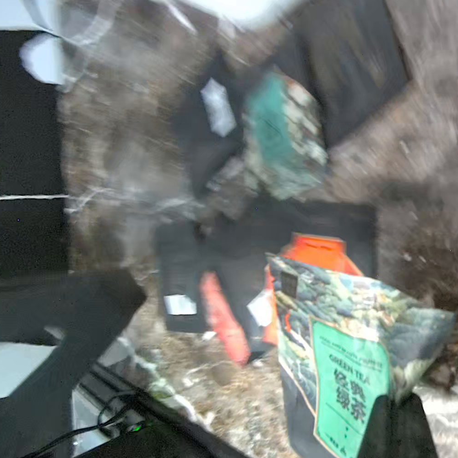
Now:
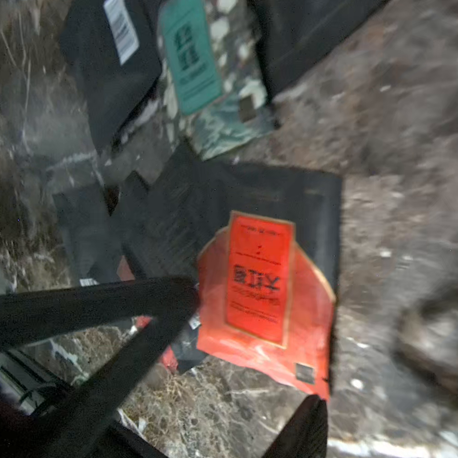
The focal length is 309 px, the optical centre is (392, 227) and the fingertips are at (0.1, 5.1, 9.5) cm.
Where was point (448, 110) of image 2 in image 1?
[445, 159]
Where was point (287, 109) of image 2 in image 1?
[340, 164]
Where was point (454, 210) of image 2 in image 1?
[452, 224]
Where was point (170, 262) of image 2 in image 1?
[247, 276]
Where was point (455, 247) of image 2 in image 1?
[455, 249]
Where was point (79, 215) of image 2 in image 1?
[173, 245]
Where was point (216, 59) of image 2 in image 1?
[292, 133]
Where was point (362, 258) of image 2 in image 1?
[392, 263]
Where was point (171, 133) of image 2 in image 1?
[255, 183]
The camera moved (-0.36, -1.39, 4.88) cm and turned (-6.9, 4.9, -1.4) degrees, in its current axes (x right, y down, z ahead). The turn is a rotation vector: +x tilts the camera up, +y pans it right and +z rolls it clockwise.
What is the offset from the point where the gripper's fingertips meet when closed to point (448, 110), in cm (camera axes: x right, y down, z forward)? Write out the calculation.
In image 1: (445, 159)
Lens distortion: small
Without the rotation = (445, 159) rotated by (6.9, -4.9, 1.4) degrees = (422, 121)
Shift in x = 422 - 448 = -26 px
Pixels from centre = 422 - 392 = 30 px
Depth = (focal length * move right - pixels from centre * move ahead) / shift = (309 * (-0.36) - 30 * 4.88) / (-26) = (-111.24 - 146.4) / (-26) = -257.64 / (-26) = 9.9 cm
Right of the camera ≈ 1.8 cm
Down from the camera ≈ -3.5 cm
Offset = (right, down, depth) - fingertips = (1.8, -3.5, 9.9) - (0.1, 5.1, 9.5) = (1.7, -8.6, 0.4) cm
Would the fingertips close on that exact spot? no
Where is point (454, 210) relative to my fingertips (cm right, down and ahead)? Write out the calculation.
In image 1: (452, 224)
Lens distortion: small
Without the rotation = (452, 224) rotated by (6.9, -4.9, 1.4) degrees = (426, 188)
Shift in x = 426 - 454 = -28 px
Pixels from centre = 426 - 392 = 34 px
Depth = (focal length * move right - pixels from centre * move ahead) / shift = (309 * (-0.36) - 34 * 4.88) / (-28) = (-111.24 - 165.92) / (-28) = -277.16 / (-28) = 9.9 cm
Right of the camera = (x - centre x) * depth / focal length = (454 - 392) * 9.9 / 309 = 2.0 cm
Down from the camera = (y - centre y) * depth / focal length = (210 - 227) * 9.9 / 309 = -0.5 cm
Offset = (right, down, depth) - fingertips = (2.0, -0.5, 9.9) - (0.1, 5.1, 9.5) = (1.9, -5.6, 0.4) cm
Would the fingertips close on that exact spot? no
